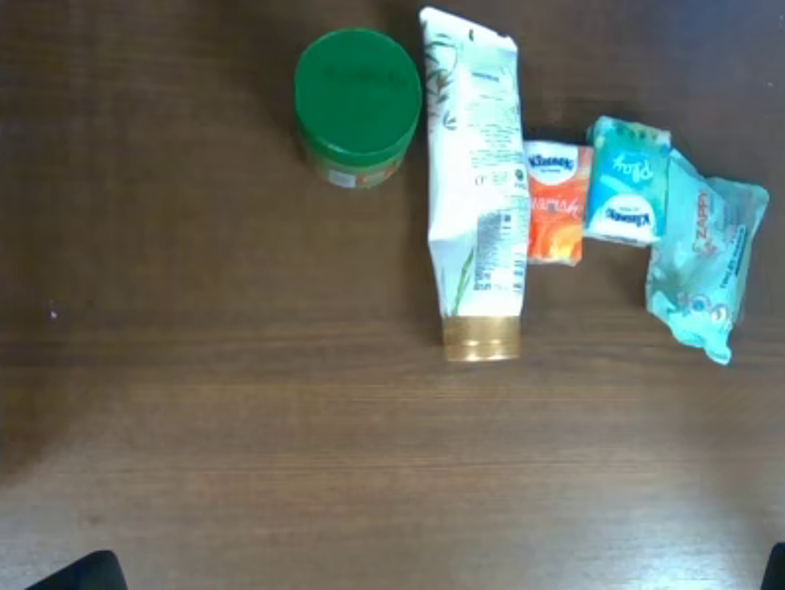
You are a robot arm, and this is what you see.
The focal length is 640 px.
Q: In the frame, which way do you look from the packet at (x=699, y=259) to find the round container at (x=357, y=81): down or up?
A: Up
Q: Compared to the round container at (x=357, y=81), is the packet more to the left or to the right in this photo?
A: Right
